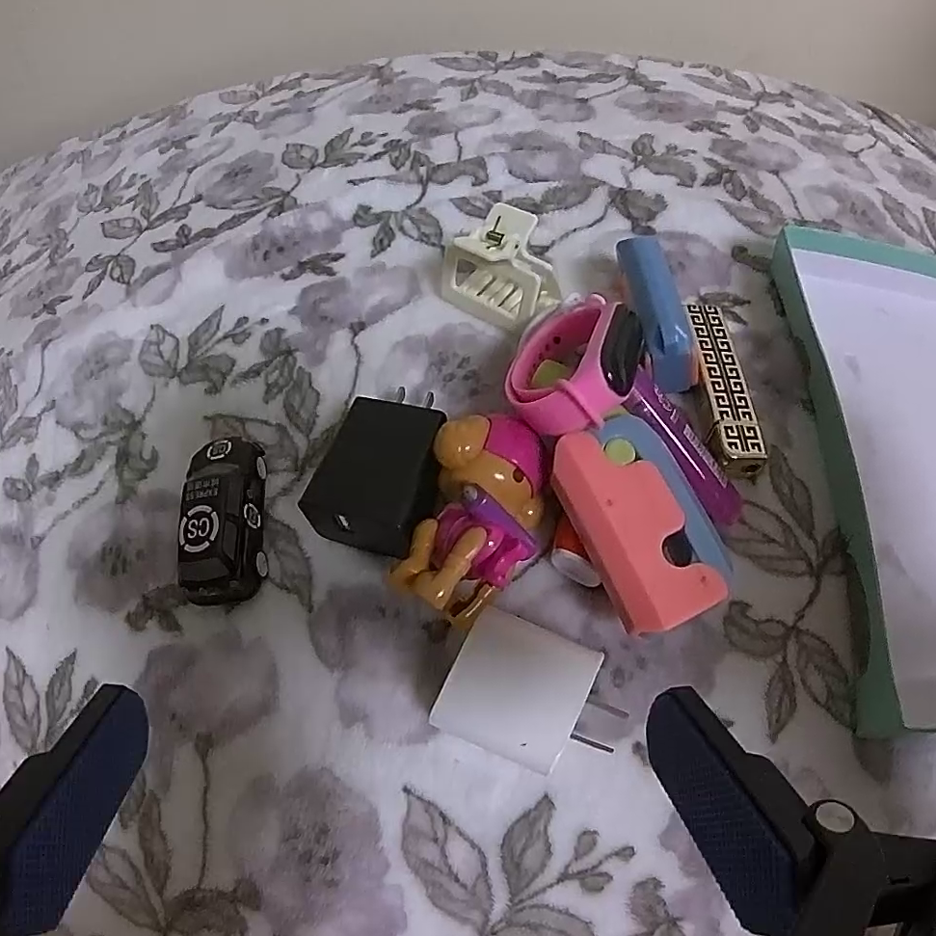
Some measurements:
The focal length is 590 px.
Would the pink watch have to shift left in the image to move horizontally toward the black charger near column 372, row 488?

yes

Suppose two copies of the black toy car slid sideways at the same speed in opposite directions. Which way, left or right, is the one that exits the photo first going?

left

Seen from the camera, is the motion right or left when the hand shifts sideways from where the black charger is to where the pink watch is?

right

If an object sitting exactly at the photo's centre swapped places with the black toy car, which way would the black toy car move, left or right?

right

